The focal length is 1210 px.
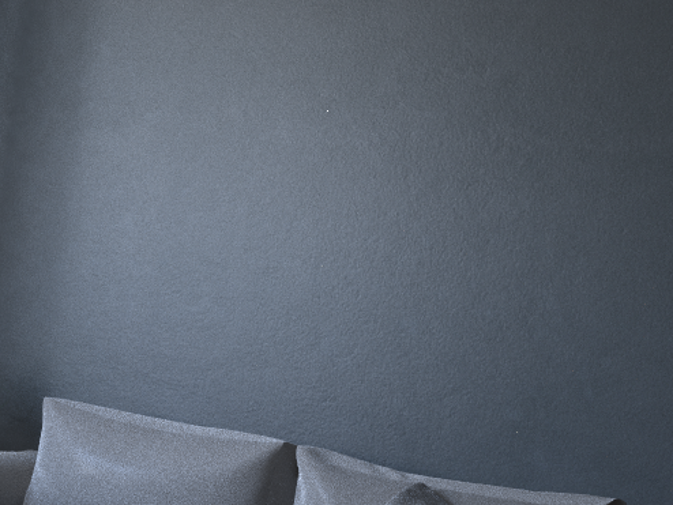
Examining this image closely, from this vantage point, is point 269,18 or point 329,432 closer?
point 329,432

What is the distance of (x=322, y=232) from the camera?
3.73m

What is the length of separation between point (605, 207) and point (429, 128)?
57 centimetres

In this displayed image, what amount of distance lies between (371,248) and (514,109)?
58cm

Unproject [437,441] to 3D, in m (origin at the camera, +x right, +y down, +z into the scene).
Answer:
(0.29, 0.54, 3.51)

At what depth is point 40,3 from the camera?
4.28 metres

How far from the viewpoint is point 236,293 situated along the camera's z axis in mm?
3825

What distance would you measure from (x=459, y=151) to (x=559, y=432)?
2.78 feet

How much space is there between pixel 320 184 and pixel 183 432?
868 millimetres

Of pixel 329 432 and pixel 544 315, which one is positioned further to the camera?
pixel 329 432

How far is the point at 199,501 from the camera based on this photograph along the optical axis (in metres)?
3.36

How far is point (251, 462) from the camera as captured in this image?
11.0 feet

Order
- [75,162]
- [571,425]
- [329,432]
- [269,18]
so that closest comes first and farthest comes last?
[571,425], [329,432], [269,18], [75,162]

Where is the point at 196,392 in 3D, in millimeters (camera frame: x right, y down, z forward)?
(-446, 448, 3843)

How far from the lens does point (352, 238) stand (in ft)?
12.1

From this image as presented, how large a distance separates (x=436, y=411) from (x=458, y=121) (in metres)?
0.85

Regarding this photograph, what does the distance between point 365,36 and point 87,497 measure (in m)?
1.63

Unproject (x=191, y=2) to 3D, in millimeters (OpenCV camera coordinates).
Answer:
(-486, -842, 4013)

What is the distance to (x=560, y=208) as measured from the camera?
344 centimetres

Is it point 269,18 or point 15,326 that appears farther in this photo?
point 15,326

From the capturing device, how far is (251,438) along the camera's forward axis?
3.44 m

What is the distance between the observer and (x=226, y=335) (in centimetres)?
382

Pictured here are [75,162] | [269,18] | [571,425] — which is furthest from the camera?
[75,162]
